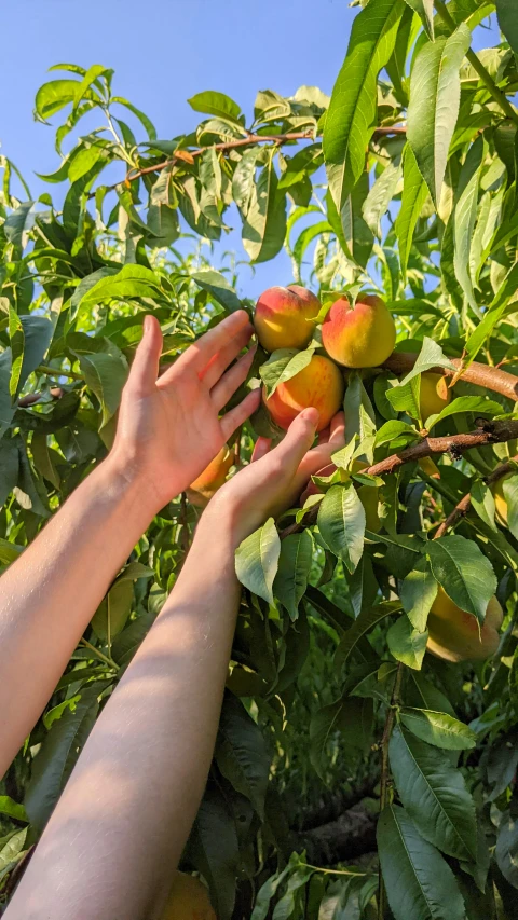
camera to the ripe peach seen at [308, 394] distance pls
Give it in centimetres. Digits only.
90.5
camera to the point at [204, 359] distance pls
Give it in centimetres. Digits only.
94.8
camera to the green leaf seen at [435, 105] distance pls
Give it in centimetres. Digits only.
65.6
